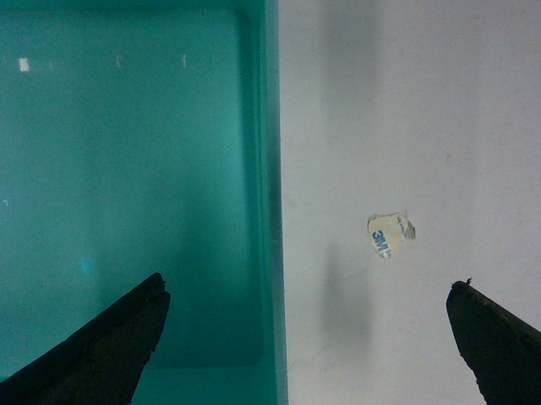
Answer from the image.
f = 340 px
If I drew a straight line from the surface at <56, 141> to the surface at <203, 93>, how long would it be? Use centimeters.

9.4 cm.

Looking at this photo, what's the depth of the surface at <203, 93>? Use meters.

0.204 m.

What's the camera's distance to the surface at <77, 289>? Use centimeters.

21.5 cm.

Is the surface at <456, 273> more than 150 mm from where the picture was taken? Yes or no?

Yes.

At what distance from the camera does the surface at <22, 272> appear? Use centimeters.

21.2 cm.

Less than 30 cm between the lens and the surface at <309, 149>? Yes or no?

Yes.

